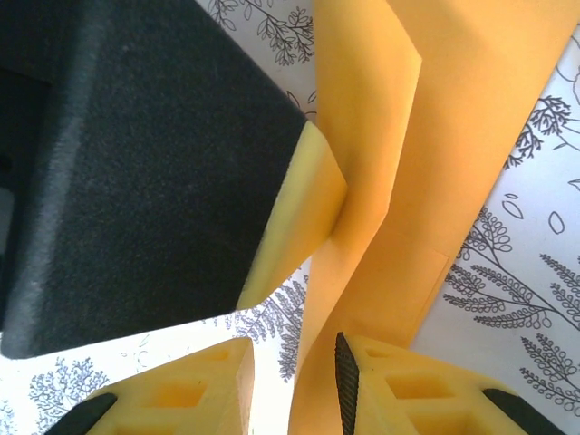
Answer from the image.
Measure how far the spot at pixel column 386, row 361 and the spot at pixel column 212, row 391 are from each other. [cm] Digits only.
3.6
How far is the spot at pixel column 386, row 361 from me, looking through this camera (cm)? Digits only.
7.4
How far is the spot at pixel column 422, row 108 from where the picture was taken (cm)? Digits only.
9.9
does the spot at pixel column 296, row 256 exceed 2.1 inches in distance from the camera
yep
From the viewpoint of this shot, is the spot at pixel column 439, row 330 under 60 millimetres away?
nope
